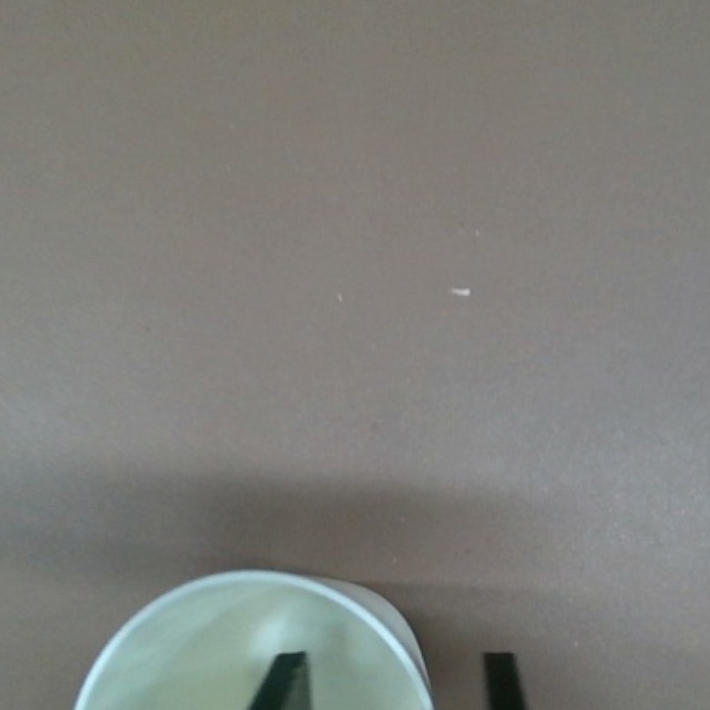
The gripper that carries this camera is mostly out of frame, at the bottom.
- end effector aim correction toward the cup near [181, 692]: left 54 millimeters and down 7 millimeters
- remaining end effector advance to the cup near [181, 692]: 11 millimeters
